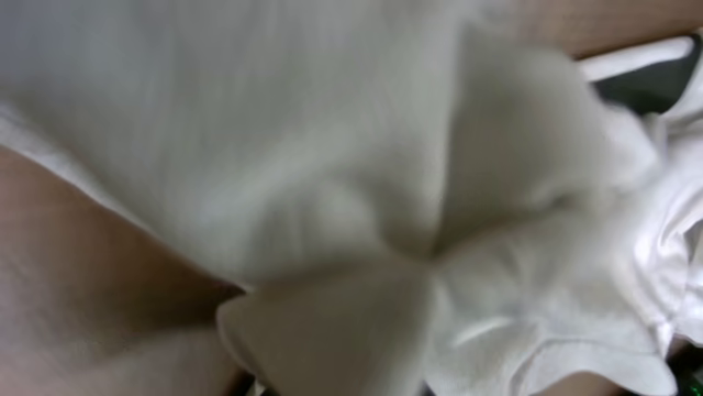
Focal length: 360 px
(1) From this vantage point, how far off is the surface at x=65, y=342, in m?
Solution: 0.068 m.
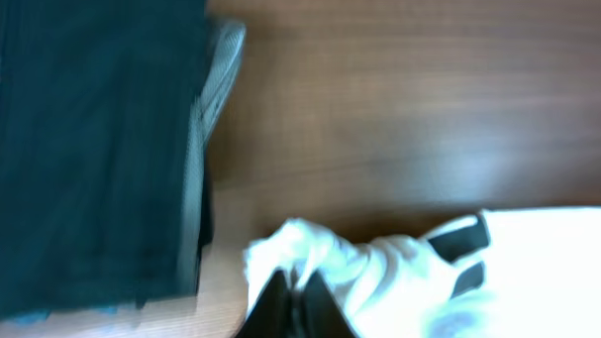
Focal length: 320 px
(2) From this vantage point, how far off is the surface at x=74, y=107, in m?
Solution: 0.159 m.
